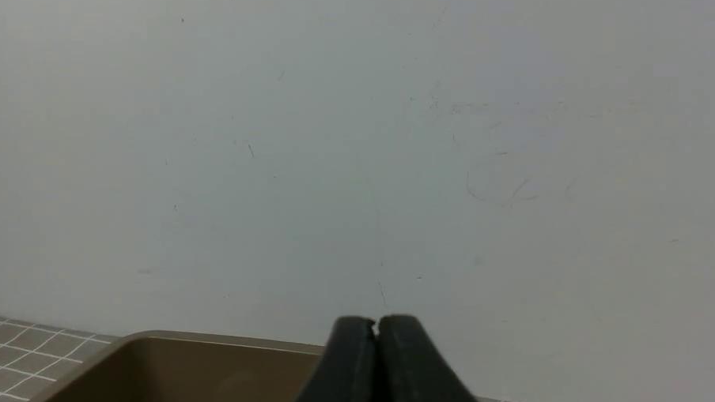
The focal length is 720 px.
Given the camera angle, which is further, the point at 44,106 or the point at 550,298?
the point at 44,106

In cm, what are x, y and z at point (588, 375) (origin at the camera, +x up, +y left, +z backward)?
(-15.0, -19.8, -62.5)

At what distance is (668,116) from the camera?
1.781ft

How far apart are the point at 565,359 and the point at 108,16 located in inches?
20.94

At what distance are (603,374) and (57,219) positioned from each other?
0.59 metres

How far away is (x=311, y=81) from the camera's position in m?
0.63

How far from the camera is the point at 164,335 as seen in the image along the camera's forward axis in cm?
65.0

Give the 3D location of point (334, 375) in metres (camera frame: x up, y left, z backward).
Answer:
(-0.023, 0.003, -0.094)

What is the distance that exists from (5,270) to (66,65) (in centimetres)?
28.9

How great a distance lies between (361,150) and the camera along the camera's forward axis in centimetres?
63.7

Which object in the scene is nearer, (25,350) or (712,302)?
(712,302)

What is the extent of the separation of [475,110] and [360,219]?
0.15 m

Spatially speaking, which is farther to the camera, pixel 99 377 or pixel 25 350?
pixel 25 350

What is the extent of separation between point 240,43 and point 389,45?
0.14m

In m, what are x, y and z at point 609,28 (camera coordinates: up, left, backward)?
(0.130, -0.189, -0.539)

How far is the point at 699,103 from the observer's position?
53.3 centimetres

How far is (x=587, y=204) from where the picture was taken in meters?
0.58

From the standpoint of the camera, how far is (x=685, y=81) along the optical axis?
1.745 feet

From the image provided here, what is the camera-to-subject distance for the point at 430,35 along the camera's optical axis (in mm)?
585

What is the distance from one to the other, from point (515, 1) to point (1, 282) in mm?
689

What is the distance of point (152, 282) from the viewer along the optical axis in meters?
0.78
